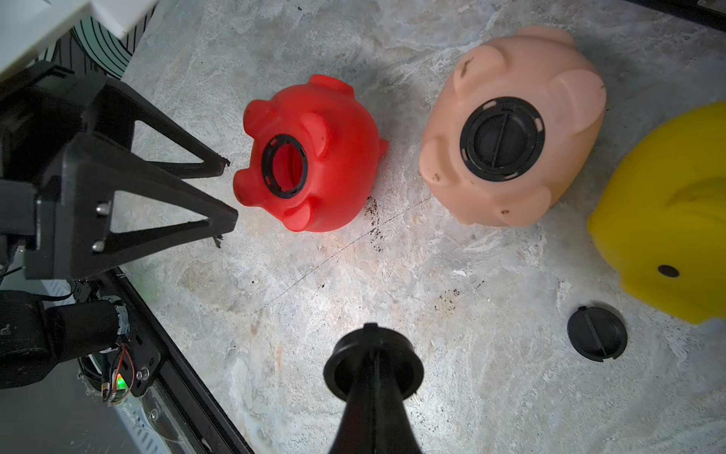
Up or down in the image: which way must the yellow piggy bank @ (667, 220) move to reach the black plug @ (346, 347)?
down
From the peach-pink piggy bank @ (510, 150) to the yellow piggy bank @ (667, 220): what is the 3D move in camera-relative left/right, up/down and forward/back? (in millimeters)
right 69, down 38, back 19
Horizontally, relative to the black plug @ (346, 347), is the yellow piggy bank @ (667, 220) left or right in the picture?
right
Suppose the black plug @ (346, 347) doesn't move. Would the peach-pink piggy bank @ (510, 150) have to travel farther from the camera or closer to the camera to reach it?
closer
